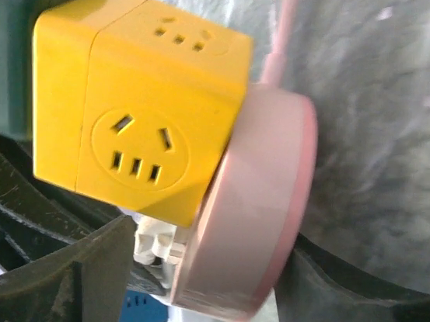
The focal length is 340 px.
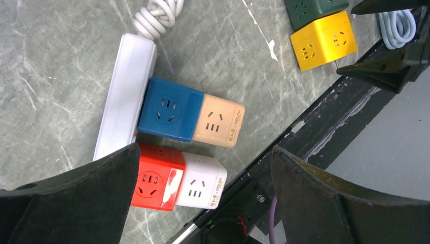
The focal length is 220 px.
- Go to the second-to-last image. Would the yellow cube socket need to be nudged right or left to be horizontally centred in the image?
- Right.
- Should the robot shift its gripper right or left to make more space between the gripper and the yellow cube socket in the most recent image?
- Left.
